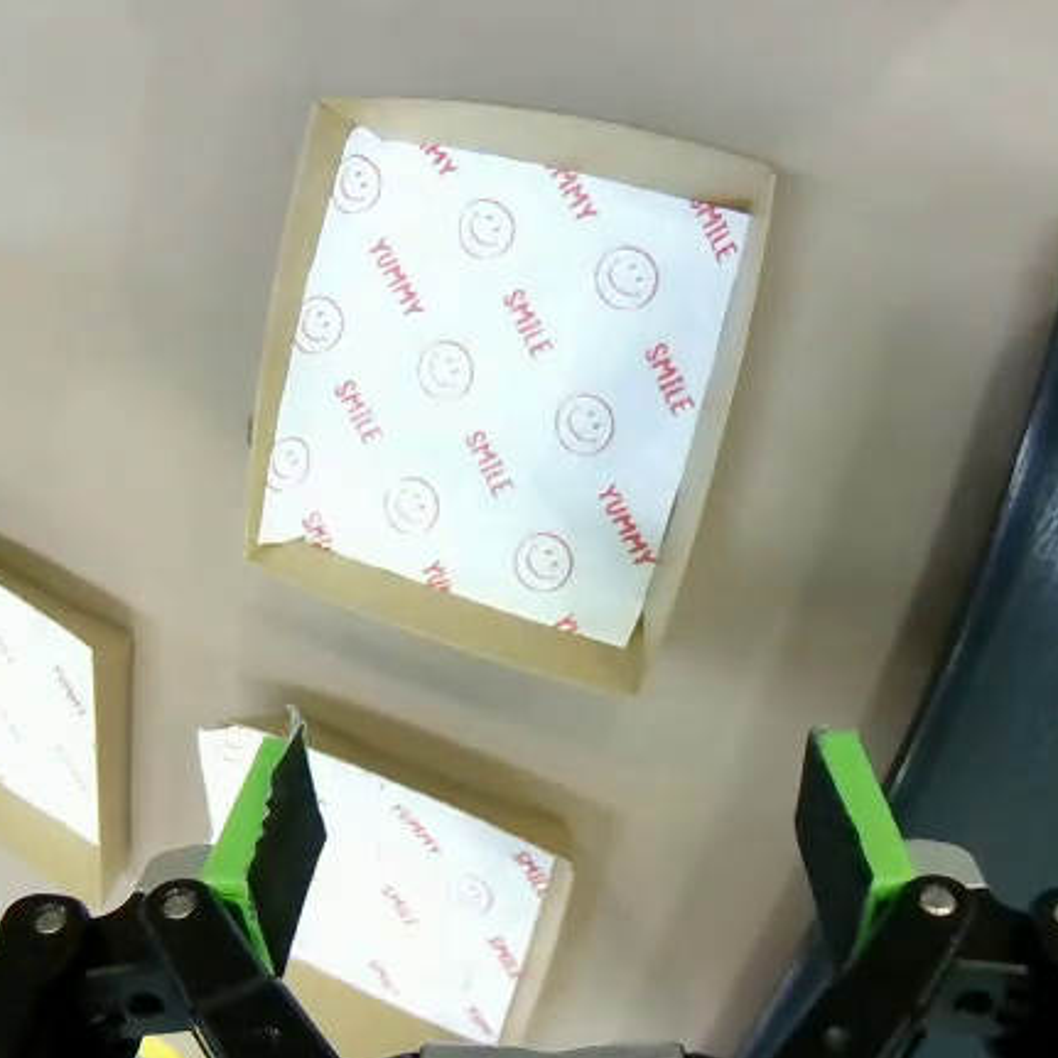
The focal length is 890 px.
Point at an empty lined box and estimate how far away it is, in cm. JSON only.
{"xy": [516, 389], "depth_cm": 25.4}
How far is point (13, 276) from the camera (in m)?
0.312
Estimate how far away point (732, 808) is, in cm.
26.3
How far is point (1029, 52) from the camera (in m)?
0.192
